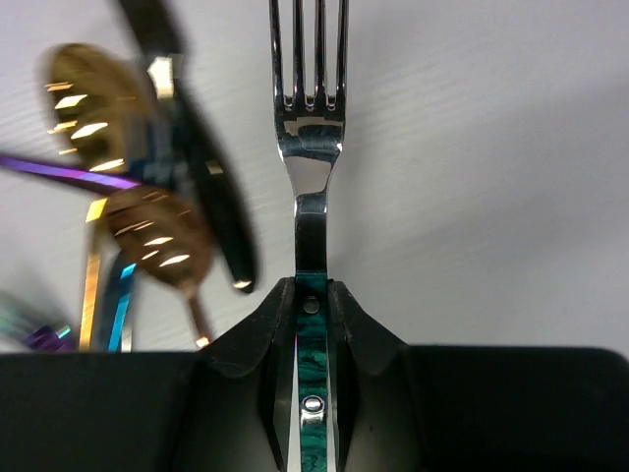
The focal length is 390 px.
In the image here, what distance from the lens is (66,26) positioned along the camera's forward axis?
145 millimetres

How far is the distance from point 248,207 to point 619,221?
0.156 meters

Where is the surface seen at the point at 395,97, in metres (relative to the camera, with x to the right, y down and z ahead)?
(0.033, -0.053, 0.150)

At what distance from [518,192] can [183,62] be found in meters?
0.143

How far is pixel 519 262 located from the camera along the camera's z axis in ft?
0.547

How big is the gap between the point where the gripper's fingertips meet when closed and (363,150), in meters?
0.058

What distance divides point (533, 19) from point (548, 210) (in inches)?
2.93

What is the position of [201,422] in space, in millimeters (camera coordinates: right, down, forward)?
(-12, 21, 42)

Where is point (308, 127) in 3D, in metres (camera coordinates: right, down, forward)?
(-0.001, -0.035, 0.126)

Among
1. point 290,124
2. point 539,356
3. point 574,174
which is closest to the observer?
point 539,356

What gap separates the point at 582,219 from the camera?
16.1 centimetres

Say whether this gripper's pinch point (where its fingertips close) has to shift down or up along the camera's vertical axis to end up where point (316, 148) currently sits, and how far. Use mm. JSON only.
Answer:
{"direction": "up", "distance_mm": 49}

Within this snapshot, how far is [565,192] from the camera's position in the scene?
6.23 inches

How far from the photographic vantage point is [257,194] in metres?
0.161

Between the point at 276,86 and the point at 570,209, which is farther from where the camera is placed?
the point at 570,209

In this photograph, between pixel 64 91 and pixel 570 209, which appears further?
pixel 570 209

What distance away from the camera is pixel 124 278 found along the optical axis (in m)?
0.172

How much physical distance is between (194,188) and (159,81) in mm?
42

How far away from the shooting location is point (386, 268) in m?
0.169

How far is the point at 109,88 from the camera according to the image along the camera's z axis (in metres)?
0.133

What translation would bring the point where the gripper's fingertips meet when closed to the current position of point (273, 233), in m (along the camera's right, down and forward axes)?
(-0.016, -0.021, 0.016)

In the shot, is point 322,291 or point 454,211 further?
point 454,211

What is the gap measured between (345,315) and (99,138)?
0.357 ft

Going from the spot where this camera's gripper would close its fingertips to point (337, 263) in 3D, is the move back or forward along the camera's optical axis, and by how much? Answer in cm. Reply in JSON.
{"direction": "forward", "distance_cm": 1.9}

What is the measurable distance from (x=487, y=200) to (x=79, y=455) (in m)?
0.162

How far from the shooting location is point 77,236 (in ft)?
0.549

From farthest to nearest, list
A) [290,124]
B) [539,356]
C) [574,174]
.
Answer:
[574,174] > [290,124] > [539,356]
